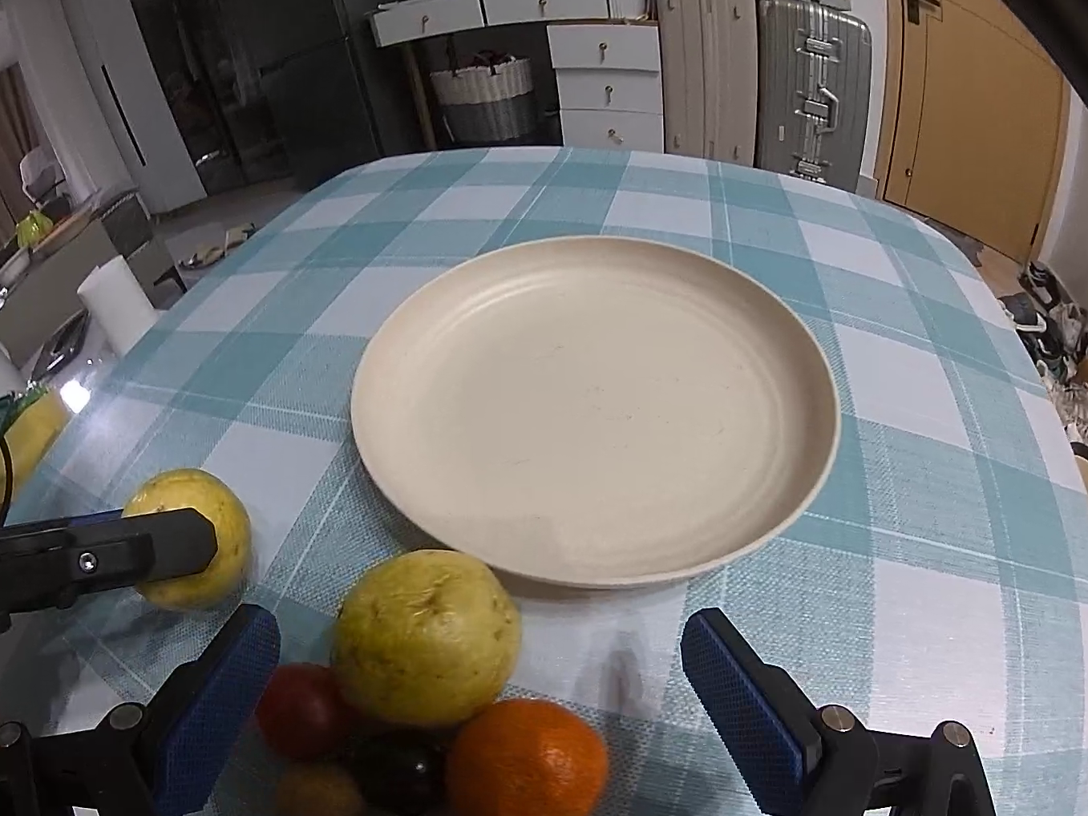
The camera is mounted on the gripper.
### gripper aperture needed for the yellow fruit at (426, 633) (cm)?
4.7 cm

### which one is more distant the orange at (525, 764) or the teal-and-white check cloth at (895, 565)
the teal-and-white check cloth

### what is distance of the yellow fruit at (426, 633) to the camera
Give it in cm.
10.9 cm

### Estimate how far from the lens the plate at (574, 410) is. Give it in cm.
19.8 cm

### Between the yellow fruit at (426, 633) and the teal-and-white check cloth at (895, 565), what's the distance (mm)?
169 mm

